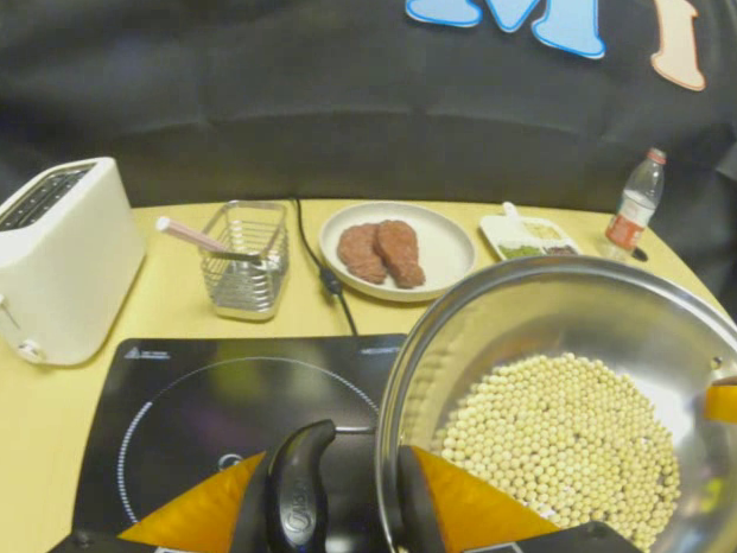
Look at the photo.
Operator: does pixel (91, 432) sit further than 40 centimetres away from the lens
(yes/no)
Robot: no
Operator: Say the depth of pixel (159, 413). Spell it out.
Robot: twenty-six centimetres
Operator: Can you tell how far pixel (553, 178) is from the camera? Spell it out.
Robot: sixty-seven centimetres
